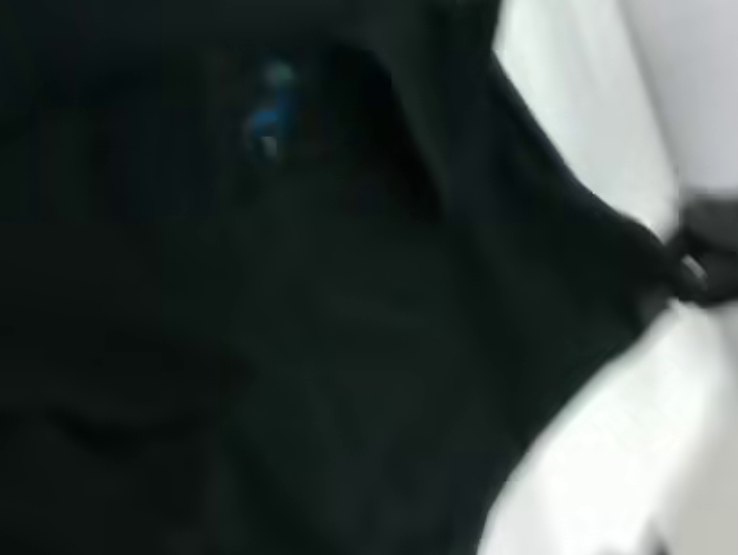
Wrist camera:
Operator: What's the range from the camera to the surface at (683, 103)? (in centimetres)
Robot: approx. 86.0 centimeters
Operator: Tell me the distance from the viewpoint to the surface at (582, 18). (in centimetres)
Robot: approx. 75.9 centimeters
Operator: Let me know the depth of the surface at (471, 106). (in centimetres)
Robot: approx. 50.5 centimeters
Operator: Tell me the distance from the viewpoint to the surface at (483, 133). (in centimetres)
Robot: approx. 52.4 centimeters
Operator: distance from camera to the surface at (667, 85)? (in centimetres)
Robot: approx. 86.1 centimeters
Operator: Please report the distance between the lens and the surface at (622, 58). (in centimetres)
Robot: approx. 82.6 centimeters
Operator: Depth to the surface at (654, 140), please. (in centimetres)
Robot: approx. 83.6 centimeters
